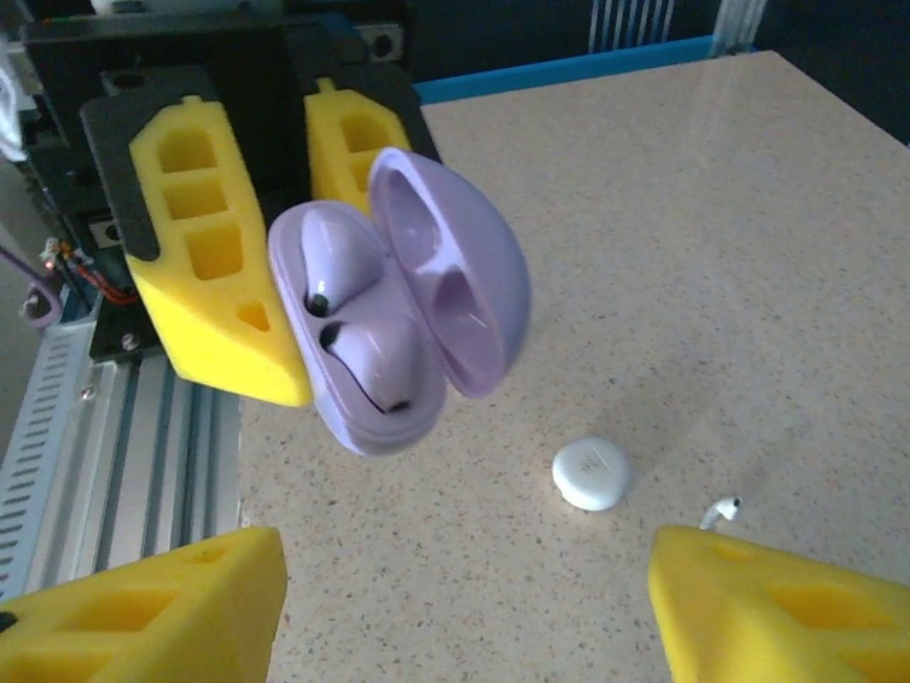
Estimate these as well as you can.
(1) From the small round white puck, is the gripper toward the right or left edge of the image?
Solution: Left
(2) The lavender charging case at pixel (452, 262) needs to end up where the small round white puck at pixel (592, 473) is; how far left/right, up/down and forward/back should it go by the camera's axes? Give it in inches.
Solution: 3.4 inches right; 3.7 inches down; 10.3 inches forward
